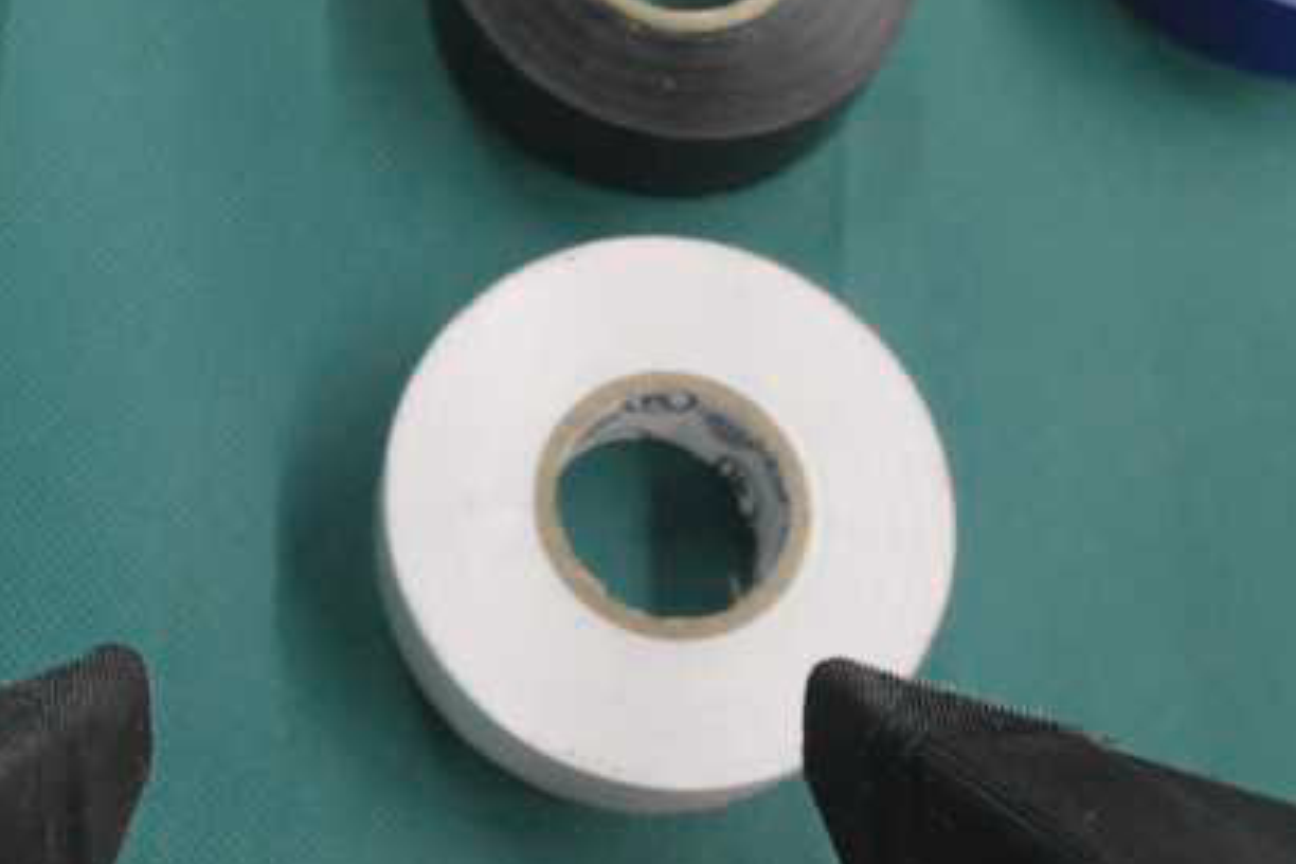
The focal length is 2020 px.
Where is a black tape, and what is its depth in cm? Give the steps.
Pixel: (633, 103)
Endpoints: (439, 30), (900, 30)
Span in pixels = 900 - 439 = 461 px
Real span ≈ 6.6 cm
Distance from the camera = focal length * real span / span in pixels = 2020 * 6.6 / 461 = 28.9 cm
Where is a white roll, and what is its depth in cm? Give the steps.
Pixel: (697, 344)
Endpoints: (437, 707), (871, 331)
Span in pixels = sqrt((871 - 437)^2 + (707 - 331)^2) = 574 px
Real span ≈ 7.8 cm
Distance from the camera = focal length * real span / span in pixels = 2020 * 7.8 / 574 = 27.4 cm
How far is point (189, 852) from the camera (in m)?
0.262
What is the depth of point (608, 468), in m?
0.285
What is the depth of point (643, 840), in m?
0.271
